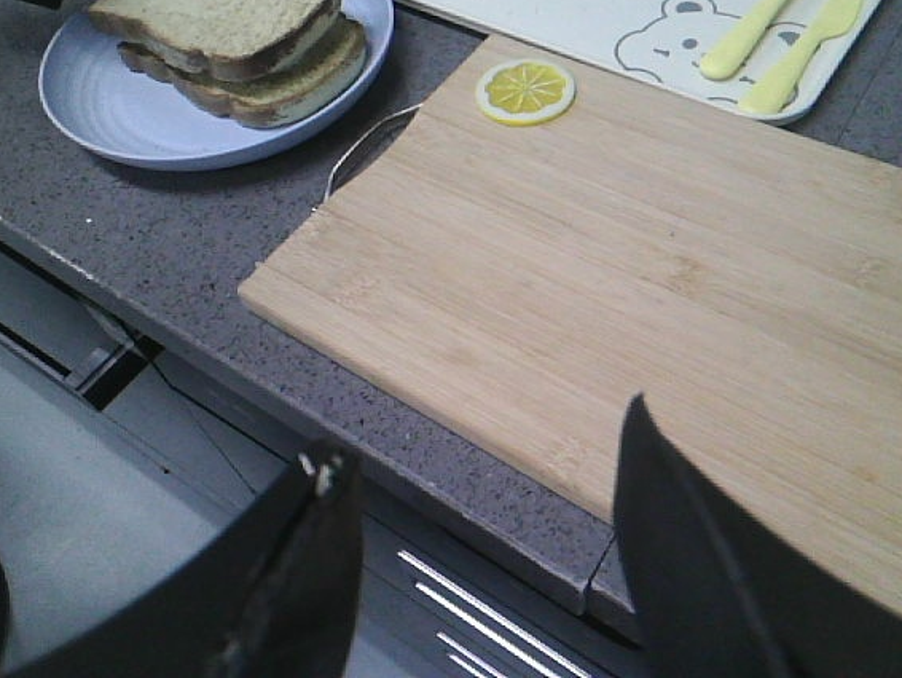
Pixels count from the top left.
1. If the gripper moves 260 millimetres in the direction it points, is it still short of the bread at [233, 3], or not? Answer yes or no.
Yes.
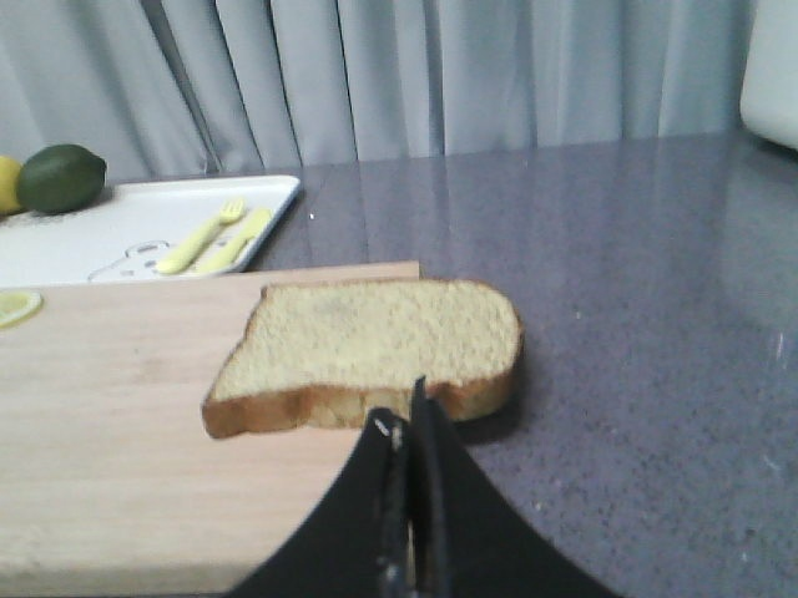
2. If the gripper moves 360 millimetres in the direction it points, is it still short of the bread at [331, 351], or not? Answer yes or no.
No.
